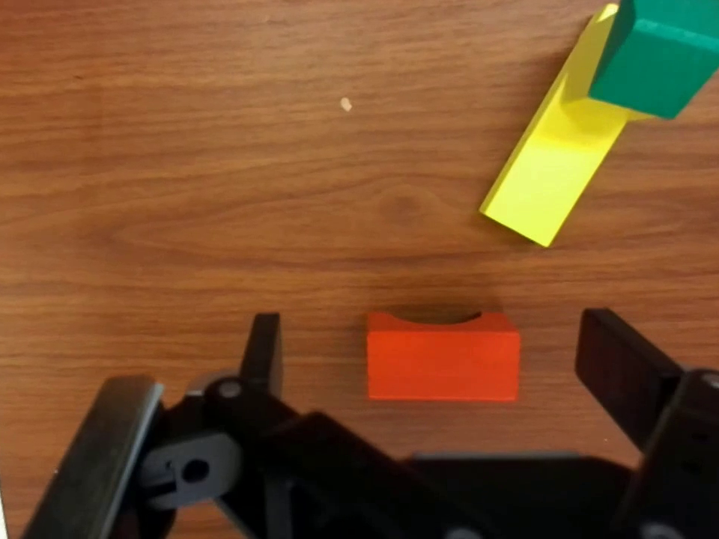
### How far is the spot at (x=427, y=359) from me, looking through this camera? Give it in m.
It's 0.222 m away.

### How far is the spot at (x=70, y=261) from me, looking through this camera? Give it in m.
Close to 0.260 m.

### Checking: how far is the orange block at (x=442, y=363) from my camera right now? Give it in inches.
Somewhere near 8.7 in.

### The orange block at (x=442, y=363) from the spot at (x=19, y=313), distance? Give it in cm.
~20.7 cm

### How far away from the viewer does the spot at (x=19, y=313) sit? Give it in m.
Approximately 0.266 m.

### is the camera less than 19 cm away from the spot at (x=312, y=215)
No

